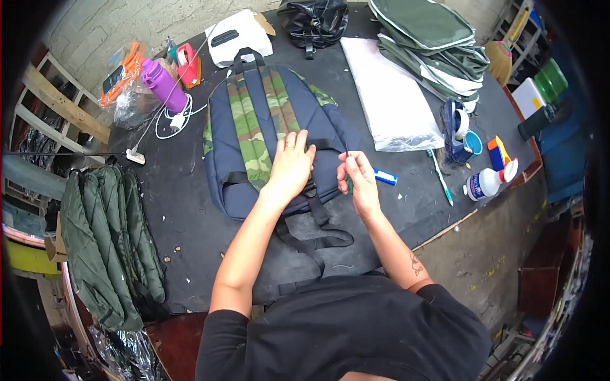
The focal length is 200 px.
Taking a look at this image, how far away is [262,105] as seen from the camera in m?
0.447

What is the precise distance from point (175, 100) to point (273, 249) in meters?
0.578

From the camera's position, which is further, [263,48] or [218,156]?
[263,48]

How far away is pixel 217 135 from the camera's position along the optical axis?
1.433ft

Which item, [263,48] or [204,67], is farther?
[204,67]

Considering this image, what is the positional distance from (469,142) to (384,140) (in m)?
0.314

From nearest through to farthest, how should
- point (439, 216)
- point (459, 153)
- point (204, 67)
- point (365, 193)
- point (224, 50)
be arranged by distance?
point (365, 193)
point (459, 153)
point (439, 216)
point (224, 50)
point (204, 67)

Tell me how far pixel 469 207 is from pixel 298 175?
0.528 metres

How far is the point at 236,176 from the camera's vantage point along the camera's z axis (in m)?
0.406

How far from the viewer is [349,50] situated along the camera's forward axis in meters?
0.568

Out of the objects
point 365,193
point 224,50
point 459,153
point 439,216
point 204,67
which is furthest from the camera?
point 204,67

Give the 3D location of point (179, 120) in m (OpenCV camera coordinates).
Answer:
(-0.404, -0.230, 0.527)

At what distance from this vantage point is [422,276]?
306 millimetres

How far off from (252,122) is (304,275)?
0.370 meters

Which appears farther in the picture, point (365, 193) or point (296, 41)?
point (296, 41)

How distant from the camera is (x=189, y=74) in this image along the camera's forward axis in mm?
535

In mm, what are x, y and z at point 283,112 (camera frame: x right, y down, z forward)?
(-42, -183, 435)

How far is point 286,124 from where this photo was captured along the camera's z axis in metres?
0.430

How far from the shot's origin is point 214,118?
0.446m

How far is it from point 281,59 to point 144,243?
74.3 centimetres

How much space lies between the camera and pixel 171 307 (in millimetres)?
392

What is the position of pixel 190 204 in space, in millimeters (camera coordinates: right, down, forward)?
(-301, 41, 469)

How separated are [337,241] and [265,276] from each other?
18.8 centimetres
